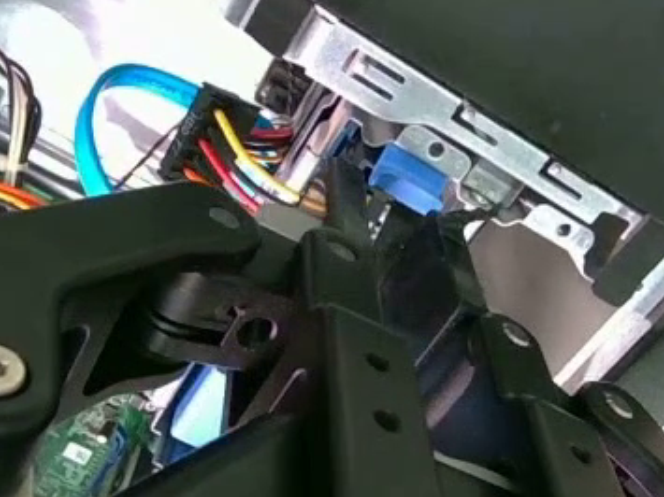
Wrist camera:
Estimate how far from the lens the surface at 515,354 is. Use centimetres. Answer in JSON. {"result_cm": 12.0}
How far does the surface at 195,303 lie from the point of view of this shot in centimetres? Answer in JSON. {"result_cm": 10.8}
What's the z-distance of the surface at 433,268 from the camera in centimetres? Answer in JSON. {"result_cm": 14.7}
What is the Euclidean distance between the surface at 563,385 and the surface at 120,126 in centimetres? Answer in JSON. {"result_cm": 22.7}
Depth reading at the surface at 457,482 in centimetres? Answer in JSON. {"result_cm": 9.0}
Taking the surface at 563,385 as the reference, how far behind it is the surface at 120,126 in depth in centimetres? Answer in JSON. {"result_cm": 14.8}
What's the depth of the surface at 107,25 in this frame in centimetres? Answer in JSON. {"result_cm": 30.6}
